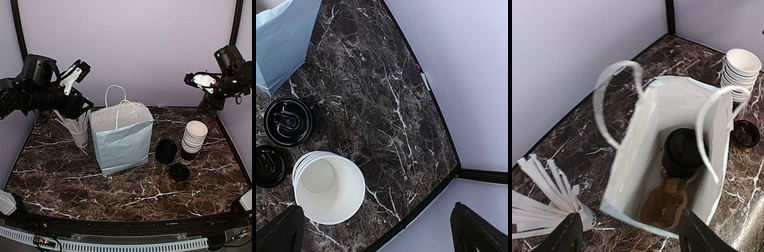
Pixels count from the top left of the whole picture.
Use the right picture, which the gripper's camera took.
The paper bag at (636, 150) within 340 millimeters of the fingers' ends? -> Yes.
